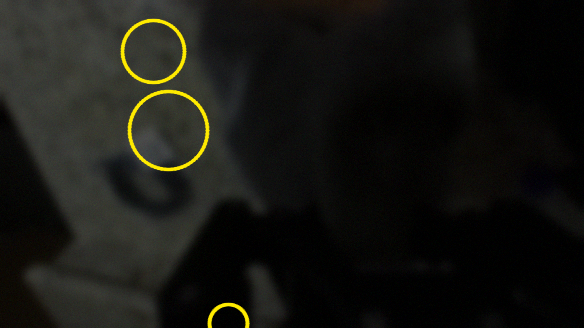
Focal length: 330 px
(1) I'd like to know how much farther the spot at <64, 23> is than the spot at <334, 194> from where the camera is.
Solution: It's 0.29 meters farther away.
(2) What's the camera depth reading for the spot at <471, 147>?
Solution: Looks like 0.39 meters.
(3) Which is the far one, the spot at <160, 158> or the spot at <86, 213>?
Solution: The spot at <86, 213>, it's more distant.
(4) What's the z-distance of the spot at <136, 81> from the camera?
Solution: 0.44 meters, roughly.
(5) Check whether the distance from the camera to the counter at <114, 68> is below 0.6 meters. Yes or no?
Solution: yes
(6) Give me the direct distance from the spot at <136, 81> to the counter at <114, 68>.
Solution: 0.03 meters
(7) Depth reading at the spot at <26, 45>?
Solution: About 0.45 meters from the camera.
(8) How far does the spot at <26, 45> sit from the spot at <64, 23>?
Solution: It's about 0.08 meters.
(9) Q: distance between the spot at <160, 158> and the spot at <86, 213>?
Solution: 0.27 meters
